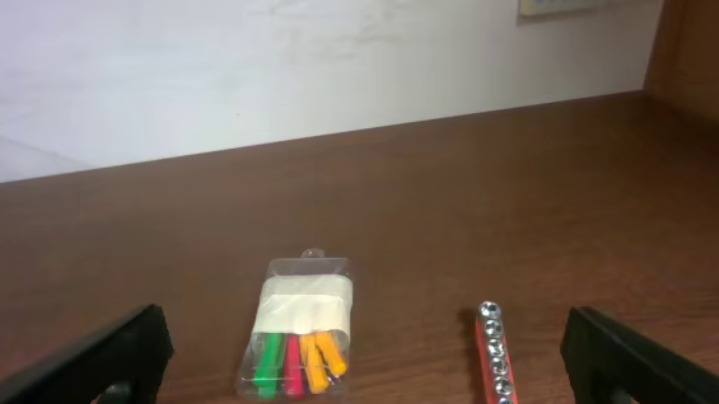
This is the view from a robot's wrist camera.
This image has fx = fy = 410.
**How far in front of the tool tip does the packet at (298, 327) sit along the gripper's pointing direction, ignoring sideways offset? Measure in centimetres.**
The packet at (298, 327) is 13.7 centimetres ahead.

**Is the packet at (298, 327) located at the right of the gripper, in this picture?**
no

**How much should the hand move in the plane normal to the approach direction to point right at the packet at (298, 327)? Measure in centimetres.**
Move the gripper 4.3 centimetres left and 13.8 centimetres down.

